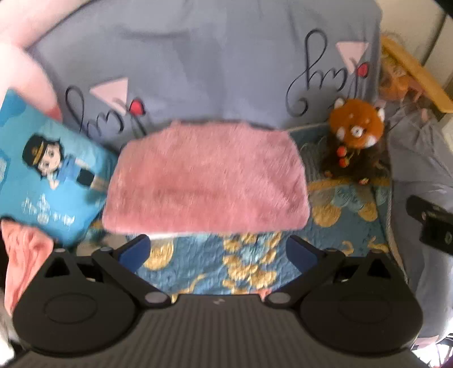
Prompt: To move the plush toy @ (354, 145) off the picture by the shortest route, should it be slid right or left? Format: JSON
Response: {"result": "right"}

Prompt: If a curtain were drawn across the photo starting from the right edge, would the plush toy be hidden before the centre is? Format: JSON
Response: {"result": "yes"}

